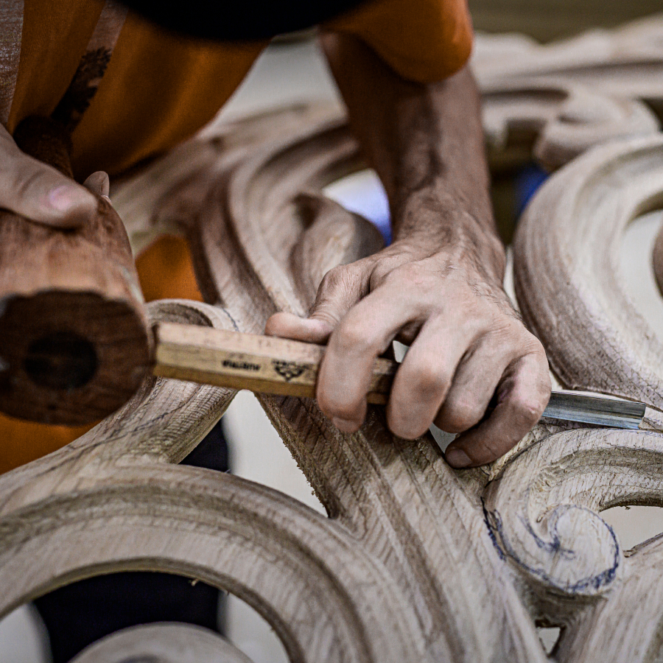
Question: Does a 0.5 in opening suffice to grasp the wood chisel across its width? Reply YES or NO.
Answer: NO

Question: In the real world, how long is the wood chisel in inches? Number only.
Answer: 9.6

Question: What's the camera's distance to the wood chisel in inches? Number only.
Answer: 18.7

